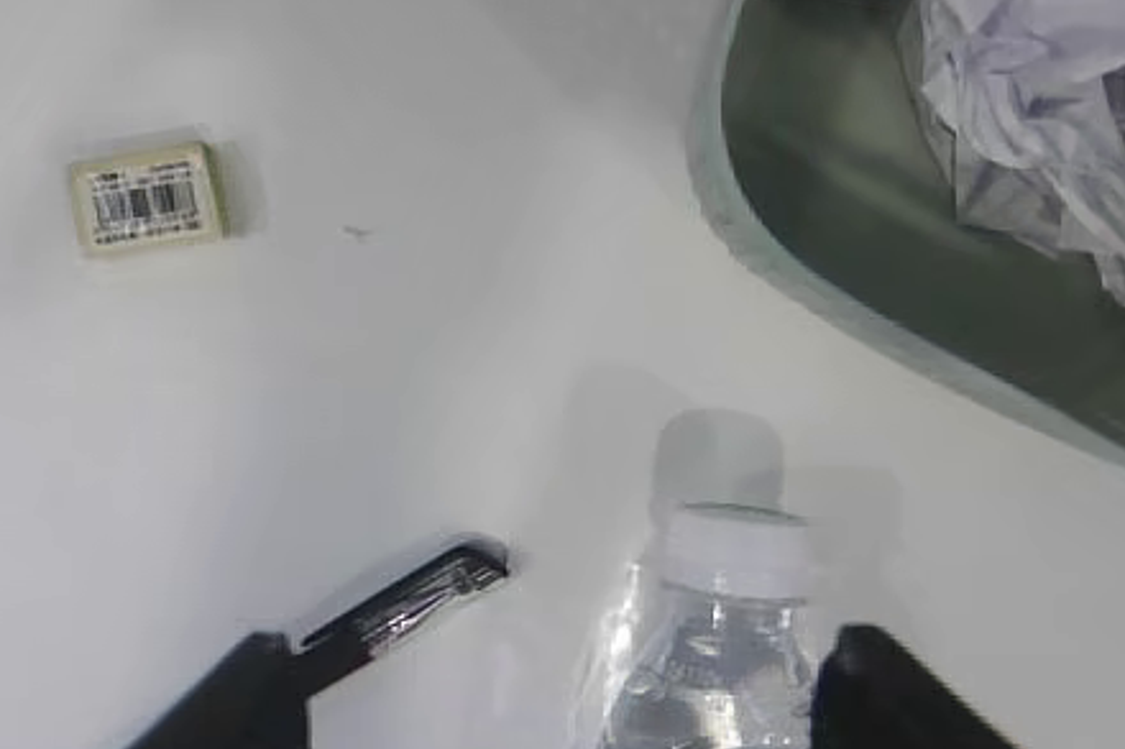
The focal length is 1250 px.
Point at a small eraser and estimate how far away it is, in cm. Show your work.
Pixel: (139, 200)
Edge pixels: (74, 213), (218, 189)
Apparent span = √((218 - 74)² + (213 - 189)²) = 146 px
Real span ≈ 3.3 cm
Distance = focal length × real span / apparent span = 1250 × 3.3 / 146 = 28.3 cm
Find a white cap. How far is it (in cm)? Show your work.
Pixel: (724, 550)
Edge pixels: (663, 545), (811, 558)
Apparent span = √((811 - 663)² + (558 - 545)²) = 149 px
Real span ≈ 3.3 cm
Distance = focal length × real span / apparent span = 1250 × 3.3 / 149 = 27.7 cm
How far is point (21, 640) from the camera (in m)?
0.302
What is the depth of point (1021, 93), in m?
0.252
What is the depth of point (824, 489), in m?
0.314
